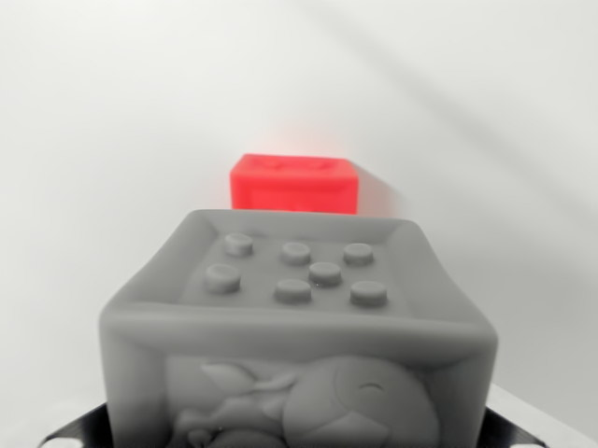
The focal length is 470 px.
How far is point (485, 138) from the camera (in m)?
0.24
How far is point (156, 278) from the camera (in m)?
0.08
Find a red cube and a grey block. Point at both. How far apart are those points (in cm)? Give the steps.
Red cube: at (266, 182), depth ≈ 19.3 cm
Grey block: at (316, 330), depth ≈ 6.8 cm
Offset in the image plane ≈ 3.7 cm
Depth offset = 19.3 − 6.8 = 12.5 cm
Total distance = √(offset in the image plane² + depth offset²) = √(3.7² + 12.5²) = 13.0 cm
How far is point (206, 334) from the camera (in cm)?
6.7
